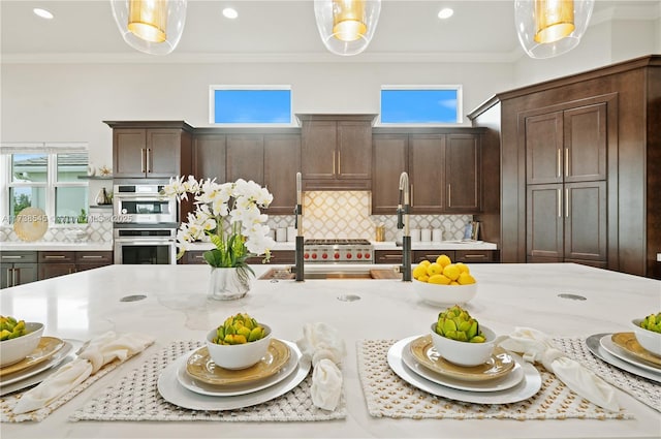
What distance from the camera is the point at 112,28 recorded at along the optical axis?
3596 millimetres

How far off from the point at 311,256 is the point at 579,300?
2.58m

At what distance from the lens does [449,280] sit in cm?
116

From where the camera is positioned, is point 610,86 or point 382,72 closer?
point 610,86

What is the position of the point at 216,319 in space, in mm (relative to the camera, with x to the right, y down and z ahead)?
(-379, 332, 1062)

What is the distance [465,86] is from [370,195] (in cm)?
194

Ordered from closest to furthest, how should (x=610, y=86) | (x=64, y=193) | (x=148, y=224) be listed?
1. (x=610, y=86)
2. (x=148, y=224)
3. (x=64, y=193)

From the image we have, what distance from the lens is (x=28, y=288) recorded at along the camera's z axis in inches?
56.7

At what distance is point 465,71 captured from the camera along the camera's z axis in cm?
422

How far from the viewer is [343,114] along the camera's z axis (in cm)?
384

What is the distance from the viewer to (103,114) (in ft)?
13.9

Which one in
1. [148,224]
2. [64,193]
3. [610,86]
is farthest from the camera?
[64,193]

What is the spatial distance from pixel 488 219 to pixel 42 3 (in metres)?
5.26

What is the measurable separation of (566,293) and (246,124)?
3908 millimetres

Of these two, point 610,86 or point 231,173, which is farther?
point 231,173

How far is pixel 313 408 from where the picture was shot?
22.2 inches

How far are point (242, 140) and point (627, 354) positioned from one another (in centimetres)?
393

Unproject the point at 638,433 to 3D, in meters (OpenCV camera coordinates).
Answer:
(0.49, 0.34, 0.50)

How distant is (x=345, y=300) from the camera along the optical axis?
1.31 metres

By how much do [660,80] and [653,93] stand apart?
0.12 m

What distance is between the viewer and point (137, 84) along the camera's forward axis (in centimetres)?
423

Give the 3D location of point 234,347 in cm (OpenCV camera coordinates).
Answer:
(-18, 25, 62)

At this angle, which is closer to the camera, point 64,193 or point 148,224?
point 148,224
